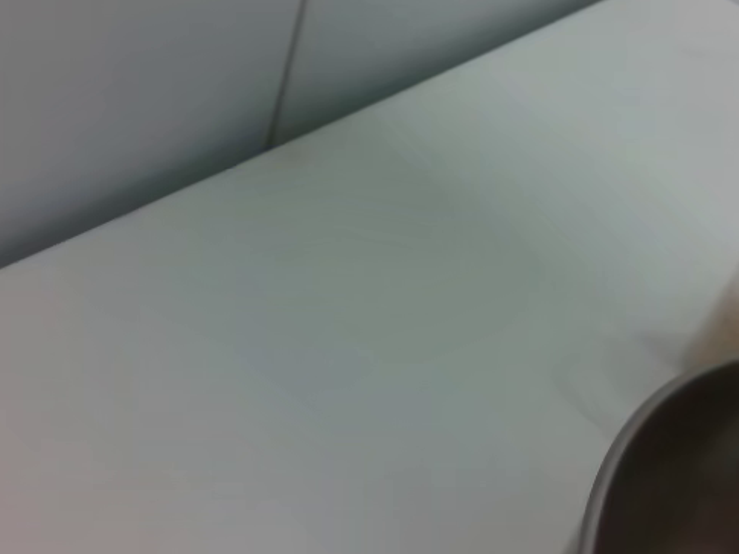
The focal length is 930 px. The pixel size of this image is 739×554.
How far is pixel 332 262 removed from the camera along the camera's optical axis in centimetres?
37.1

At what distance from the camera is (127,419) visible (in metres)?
0.296

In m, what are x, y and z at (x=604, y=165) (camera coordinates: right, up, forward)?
(0.117, 0.056, 0.471)

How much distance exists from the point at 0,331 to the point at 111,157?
8.1cm

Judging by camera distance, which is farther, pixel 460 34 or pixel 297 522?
pixel 460 34

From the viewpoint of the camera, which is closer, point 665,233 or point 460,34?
point 665,233

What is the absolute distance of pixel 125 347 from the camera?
0.314 m

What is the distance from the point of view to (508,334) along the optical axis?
14.50 inches

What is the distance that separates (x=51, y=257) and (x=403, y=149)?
17.6 centimetres

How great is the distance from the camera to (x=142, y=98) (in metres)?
0.339

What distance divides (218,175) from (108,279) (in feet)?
0.258

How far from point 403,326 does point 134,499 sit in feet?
0.405

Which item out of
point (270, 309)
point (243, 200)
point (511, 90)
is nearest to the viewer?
point (270, 309)

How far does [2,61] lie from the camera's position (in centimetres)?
27.8

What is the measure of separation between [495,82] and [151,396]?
279 mm

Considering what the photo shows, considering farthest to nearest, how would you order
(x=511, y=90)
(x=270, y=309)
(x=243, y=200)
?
(x=511, y=90), (x=243, y=200), (x=270, y=309)

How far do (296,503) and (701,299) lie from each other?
21.4 centimetres

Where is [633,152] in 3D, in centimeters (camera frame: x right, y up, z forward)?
(13.5, 6.4, 48.5)

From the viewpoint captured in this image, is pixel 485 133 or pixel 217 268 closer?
pixel 217 268

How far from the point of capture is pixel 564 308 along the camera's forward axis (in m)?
0.387

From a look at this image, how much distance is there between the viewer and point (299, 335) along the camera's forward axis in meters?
0.340

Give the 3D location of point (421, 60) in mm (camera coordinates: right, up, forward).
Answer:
(28, 117, 497)

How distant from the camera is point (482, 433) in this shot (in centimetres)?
33.1
